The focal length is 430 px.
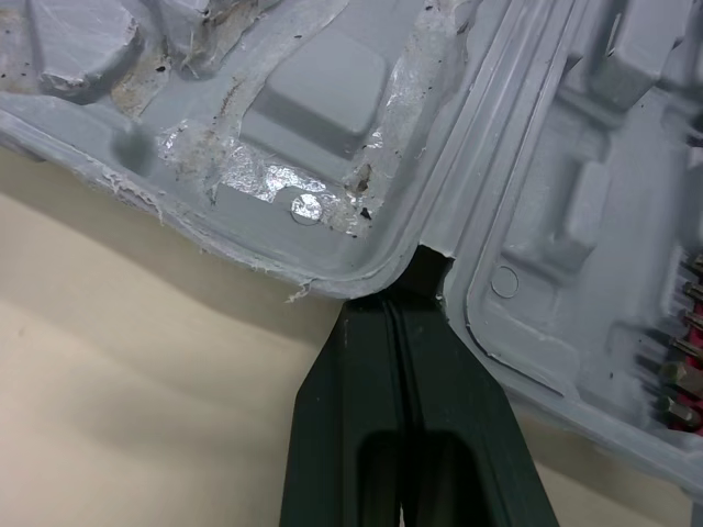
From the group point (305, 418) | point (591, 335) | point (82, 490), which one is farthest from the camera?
point (591, 335)

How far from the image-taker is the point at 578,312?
0.11 m

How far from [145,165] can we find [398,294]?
0.188 ft

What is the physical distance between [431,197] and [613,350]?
0.06m

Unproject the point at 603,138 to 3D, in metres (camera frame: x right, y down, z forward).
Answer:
(0.073, -0.036, 0.123)

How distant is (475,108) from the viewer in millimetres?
99

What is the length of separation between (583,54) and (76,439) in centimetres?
15.4

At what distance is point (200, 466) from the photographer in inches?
3.47

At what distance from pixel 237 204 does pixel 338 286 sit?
0.097 ft

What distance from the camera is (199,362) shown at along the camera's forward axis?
94 millimetres

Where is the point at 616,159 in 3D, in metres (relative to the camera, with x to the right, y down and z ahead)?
(0.076, -0.029, 0.122)

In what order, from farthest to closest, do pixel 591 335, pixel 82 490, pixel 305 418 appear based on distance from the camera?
pixel 591 335 > pixel 82 490 > pixel 305 418

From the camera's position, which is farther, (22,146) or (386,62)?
(386,62)

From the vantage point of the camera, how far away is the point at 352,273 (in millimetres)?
84

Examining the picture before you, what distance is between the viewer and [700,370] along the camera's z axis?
10.1 cm

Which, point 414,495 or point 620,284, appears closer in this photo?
point 414,495

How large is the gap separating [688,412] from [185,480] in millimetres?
110

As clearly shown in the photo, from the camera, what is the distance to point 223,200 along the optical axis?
0.299 feet

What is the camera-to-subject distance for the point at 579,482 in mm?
106

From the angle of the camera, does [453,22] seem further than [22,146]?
Yes

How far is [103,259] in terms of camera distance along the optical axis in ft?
0.31

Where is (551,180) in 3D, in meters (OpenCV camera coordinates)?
(0.054, -0.022, 0.114)

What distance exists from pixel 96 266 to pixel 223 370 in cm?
3.6
